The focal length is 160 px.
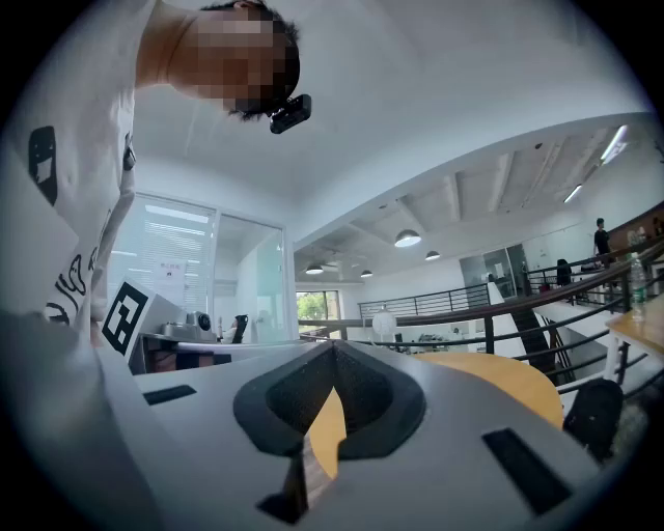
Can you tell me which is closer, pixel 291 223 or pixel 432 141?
pixel 432 141

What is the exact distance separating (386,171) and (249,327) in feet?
10.508

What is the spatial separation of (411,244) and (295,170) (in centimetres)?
254.2

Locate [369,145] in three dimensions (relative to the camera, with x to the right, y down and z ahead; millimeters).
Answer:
(441, -1418, 1590)

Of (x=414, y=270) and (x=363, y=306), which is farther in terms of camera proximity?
(x=363, y=306)

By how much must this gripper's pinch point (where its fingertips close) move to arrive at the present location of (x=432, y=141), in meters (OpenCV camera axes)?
(0.921, -1.186, 0.977)

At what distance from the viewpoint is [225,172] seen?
173.4cm

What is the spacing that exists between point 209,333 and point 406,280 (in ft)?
19.951

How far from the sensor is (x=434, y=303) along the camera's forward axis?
188.40 inches

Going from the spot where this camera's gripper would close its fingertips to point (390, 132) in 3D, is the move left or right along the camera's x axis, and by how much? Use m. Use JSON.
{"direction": "right", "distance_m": 0.660}

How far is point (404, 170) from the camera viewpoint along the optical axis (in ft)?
4.155

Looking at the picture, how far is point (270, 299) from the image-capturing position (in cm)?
220.7

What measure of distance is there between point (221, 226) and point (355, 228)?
3.215m

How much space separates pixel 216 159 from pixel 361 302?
6.184 m

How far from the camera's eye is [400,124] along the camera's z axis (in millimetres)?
1322

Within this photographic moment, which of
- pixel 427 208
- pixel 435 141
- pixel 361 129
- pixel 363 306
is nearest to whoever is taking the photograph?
pixel 435 141

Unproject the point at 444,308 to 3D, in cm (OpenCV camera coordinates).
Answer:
(376.8, 149.6, 455.6)

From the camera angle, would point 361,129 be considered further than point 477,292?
No

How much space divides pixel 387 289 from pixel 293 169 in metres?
5.139

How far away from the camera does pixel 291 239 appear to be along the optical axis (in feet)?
7.356

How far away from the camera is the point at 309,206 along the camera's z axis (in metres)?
2.211

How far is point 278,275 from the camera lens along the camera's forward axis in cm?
213.5

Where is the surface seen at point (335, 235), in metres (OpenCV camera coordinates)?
(0.078, -0.822, 4.489)

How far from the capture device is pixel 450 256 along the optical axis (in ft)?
14.986

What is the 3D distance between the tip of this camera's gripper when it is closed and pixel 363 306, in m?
6.489

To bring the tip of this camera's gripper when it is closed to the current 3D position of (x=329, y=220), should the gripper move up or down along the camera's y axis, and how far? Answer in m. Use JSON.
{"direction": "up", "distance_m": 0.589}

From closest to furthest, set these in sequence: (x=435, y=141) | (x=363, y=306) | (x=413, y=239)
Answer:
(x=435, y=141) → (x=413, y=239) → (x=363, y=306)
